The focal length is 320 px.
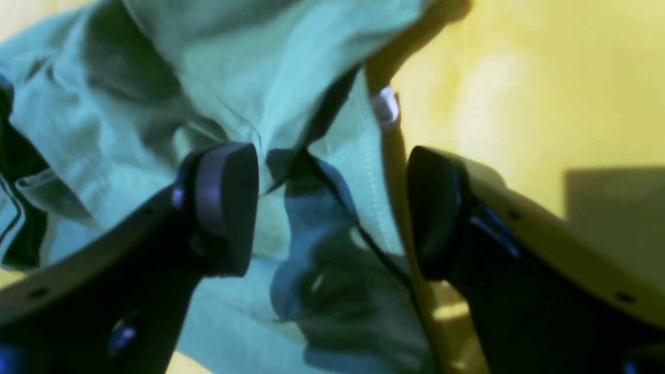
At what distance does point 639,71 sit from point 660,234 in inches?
2.05

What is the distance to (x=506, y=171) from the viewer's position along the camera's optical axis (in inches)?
4.54

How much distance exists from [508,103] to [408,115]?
3.5 cm

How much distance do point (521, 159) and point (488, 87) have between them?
29 mm

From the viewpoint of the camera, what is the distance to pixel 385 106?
4.48 inches

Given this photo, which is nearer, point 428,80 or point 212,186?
point 212,186

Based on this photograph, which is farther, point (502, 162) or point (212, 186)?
point (502, 162)

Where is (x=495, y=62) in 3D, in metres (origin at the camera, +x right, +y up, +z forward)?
(0.059, 0.045, 0.114)

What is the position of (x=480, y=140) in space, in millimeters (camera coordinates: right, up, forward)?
(55, 17, 118)

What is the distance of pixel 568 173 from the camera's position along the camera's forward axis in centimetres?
10.8

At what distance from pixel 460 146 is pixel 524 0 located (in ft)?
0.18

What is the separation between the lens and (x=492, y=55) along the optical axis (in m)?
0.11

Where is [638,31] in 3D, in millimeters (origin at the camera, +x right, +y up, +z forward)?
(96, 49, 97)

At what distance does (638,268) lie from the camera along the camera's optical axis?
4.04 inches

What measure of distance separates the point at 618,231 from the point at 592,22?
69 mm

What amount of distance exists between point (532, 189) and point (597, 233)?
0.02 m

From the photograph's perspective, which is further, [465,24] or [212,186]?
[465,24]

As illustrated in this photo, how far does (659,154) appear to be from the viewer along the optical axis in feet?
0.32

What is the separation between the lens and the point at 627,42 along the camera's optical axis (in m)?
0.10

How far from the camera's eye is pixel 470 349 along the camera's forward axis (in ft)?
0.39

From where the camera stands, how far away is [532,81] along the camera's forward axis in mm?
110
